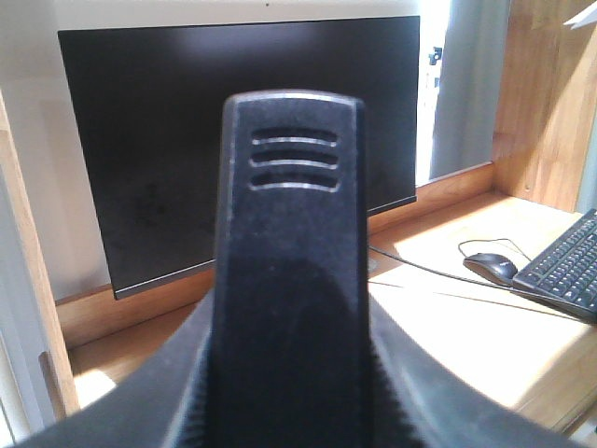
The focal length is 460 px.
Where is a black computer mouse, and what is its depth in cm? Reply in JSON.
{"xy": [489, 267], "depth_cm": 81.0}
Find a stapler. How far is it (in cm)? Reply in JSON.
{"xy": [292, 233], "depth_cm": 10.3}
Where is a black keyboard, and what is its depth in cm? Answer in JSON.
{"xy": [567, 271], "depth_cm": 77.2}
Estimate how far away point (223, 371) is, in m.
0.095
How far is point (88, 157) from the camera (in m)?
0.492
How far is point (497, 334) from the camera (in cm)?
66.7
